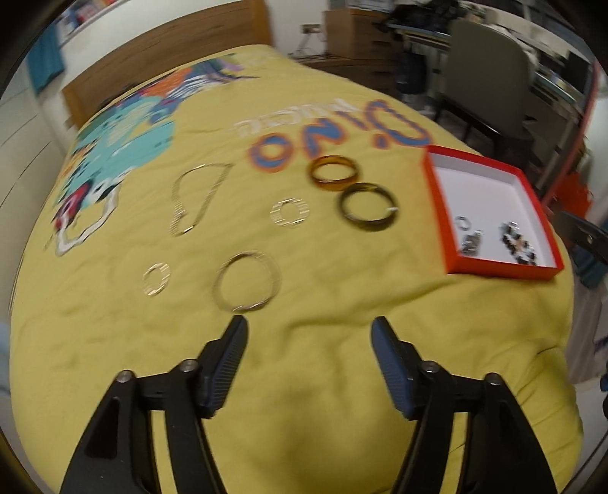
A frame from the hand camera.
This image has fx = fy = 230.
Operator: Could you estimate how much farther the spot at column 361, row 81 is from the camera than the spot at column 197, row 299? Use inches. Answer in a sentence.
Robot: The spot at column 361, row 81 is farther by 43.2 inches.
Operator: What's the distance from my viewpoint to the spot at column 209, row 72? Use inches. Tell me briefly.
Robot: Approximately 32.8 inches.
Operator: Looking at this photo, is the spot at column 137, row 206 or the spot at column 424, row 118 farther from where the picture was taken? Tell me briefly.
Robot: the spot at column 424, row 118
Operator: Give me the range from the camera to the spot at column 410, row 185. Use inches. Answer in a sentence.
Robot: It's about 11.8 inches away.
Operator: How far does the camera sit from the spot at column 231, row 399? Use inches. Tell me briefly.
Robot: Around 6.8 inches.
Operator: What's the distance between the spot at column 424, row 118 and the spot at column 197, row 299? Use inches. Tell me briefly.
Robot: Approximately 23.6 inches.
